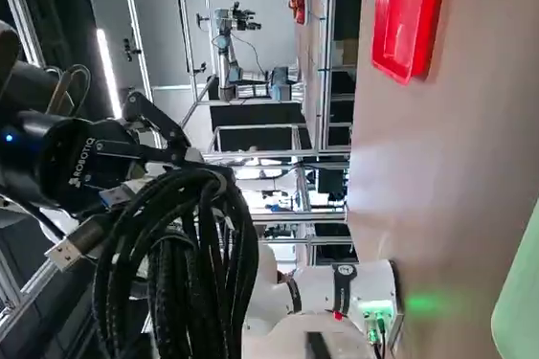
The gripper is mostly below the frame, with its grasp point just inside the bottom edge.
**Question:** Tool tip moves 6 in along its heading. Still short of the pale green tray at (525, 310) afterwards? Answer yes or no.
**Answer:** Yes

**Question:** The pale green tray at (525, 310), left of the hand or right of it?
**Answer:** Right

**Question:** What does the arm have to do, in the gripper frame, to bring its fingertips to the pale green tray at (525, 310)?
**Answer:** Right by 12.7 in; down by 3.5 in; forward by 10.2 in

